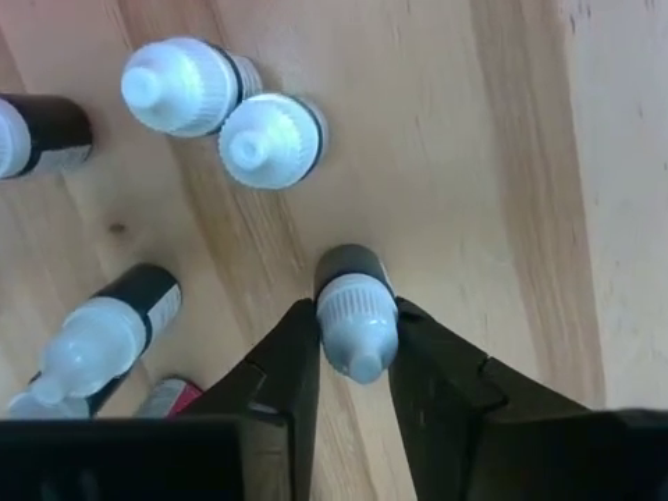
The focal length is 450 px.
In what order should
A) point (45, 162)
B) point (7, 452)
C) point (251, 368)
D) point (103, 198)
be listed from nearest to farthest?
1. point (7, 452)
2. point (251, 368)
3. point (45, 162)
4. point (103, 198)

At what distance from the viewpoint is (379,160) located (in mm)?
116

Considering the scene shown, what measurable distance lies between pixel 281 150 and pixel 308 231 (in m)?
0.049

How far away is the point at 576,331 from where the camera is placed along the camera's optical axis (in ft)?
0.414

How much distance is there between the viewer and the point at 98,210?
0.123 metres

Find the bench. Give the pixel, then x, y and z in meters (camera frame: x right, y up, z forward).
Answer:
(487, 167), at (0.038, 0.021, 0.115)

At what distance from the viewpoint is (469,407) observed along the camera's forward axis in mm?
64

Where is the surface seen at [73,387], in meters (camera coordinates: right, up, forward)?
(-0.052, -0.028, 0.089)

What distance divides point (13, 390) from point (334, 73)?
5.54 inches

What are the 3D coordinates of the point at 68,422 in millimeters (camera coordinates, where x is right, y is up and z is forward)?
(-21, -14, 35)

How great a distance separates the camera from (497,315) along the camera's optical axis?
0.126 meters

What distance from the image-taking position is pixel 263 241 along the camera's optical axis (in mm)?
124

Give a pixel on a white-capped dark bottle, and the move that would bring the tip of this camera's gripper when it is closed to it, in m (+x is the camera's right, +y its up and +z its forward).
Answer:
(355, 305), offset (-0.002, 0.007, -0.020)

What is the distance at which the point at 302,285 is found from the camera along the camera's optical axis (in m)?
0.127

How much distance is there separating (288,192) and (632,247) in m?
0.090

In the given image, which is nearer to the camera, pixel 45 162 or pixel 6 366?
pixel 45 162

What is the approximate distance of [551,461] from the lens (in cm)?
4.7

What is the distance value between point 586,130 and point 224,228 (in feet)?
0.311

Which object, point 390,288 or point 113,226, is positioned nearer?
point 390,288
